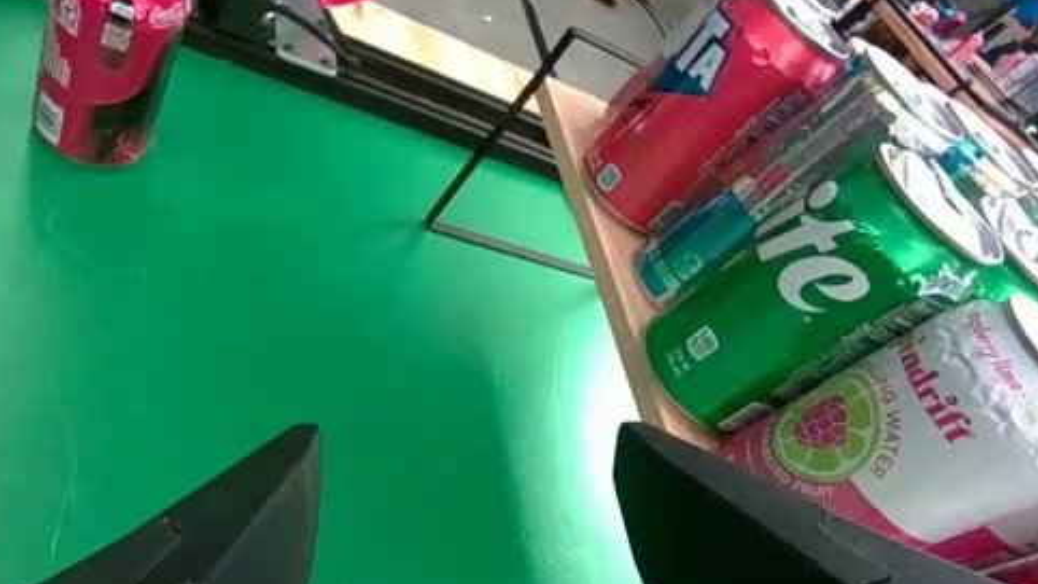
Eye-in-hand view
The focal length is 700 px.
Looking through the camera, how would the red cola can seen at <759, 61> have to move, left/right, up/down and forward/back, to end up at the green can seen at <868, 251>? 0.1 cm right; 9.3 cm down; 7.3 cm back.
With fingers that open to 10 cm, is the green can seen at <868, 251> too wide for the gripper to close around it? No.
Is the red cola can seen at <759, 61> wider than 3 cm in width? Yes.
